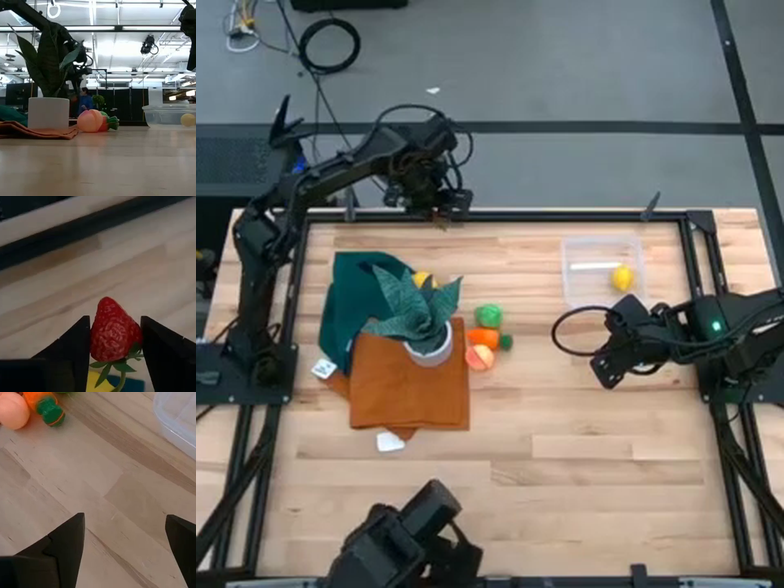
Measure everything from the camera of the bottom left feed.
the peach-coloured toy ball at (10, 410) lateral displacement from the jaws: 145 mm to the left
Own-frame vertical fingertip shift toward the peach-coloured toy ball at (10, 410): Up
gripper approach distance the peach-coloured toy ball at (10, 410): 169 mm
